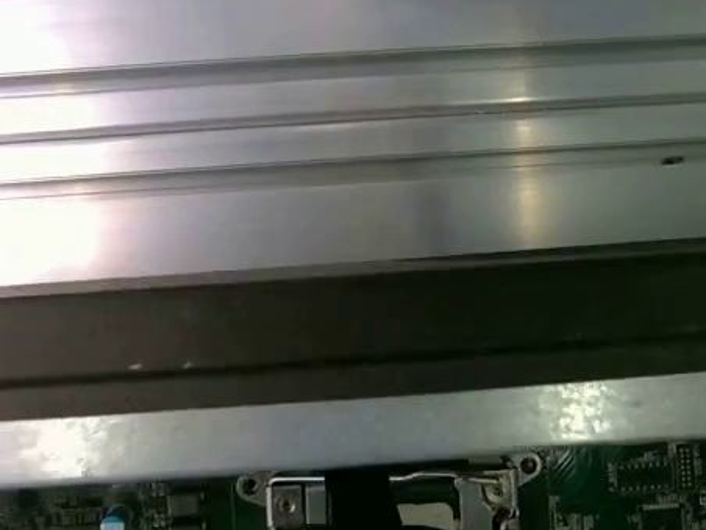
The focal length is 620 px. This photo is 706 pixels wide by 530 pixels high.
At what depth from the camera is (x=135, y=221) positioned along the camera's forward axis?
236mm

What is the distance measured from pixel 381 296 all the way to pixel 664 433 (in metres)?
0.031

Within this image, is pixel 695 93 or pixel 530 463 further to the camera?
pixel 695 93

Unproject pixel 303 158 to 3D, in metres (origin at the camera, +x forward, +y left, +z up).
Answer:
(0.239, 0.019, 0.041)

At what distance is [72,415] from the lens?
5.8cm

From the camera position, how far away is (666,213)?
0.824 ft

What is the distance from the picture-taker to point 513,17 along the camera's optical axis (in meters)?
0.237

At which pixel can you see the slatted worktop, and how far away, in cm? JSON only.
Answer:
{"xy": [294, 72], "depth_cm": 23.4}

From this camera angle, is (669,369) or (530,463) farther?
(530,463)

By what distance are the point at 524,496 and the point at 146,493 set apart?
0.418ft

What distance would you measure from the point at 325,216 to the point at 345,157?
24 millimetres

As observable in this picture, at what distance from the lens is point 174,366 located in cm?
5.7

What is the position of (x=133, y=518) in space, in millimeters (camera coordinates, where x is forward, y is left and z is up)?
(204, 73, -85)

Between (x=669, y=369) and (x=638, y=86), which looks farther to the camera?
(x=638, y=86)

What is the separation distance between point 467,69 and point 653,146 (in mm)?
82

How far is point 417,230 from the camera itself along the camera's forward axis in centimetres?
24.4

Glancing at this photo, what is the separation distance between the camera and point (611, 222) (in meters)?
0.249

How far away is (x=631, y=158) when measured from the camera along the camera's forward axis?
0.251 meters
